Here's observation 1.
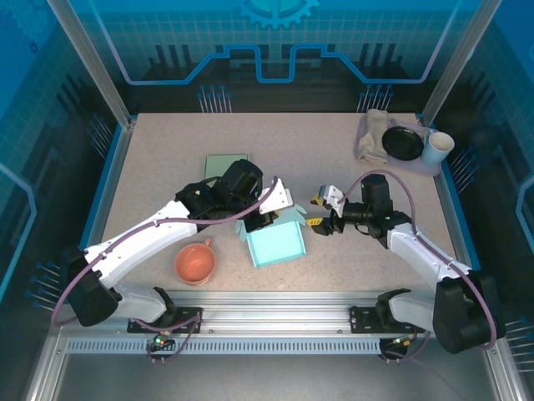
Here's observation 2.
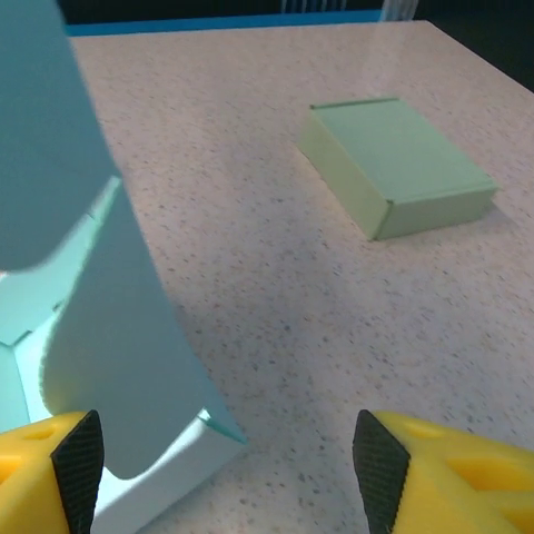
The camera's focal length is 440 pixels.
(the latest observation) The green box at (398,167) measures 0.17 m across.
